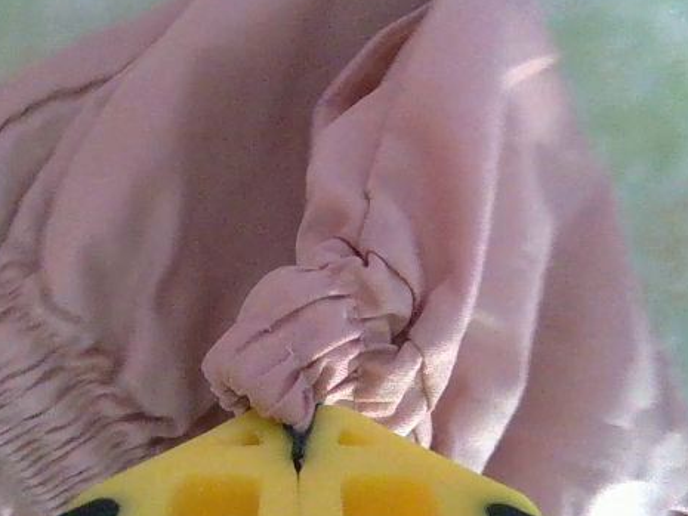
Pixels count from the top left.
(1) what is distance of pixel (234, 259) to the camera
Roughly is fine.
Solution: 0.22m
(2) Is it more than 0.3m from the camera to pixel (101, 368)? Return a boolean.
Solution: false
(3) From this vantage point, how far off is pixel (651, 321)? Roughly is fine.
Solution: 0.33m
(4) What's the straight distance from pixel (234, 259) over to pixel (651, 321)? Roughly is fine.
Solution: 0.23m
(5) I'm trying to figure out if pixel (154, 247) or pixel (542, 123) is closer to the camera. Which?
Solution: pixel (154, 247)
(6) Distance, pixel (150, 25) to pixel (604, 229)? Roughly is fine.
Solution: 0.23m
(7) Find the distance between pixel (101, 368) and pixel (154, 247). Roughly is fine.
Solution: 0.04m
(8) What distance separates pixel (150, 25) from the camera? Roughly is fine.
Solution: 0.21m
